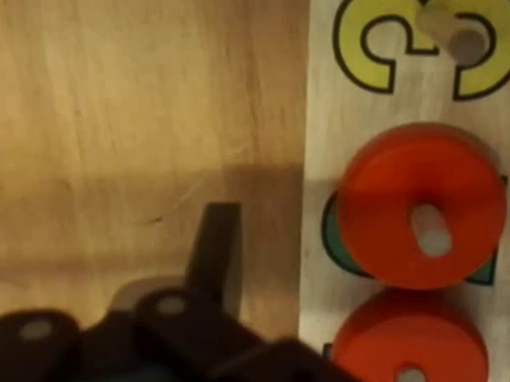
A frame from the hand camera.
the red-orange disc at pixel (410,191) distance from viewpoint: 0.169 meters
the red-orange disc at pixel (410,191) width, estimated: 0.040 meters
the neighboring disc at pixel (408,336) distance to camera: 0.175 meters
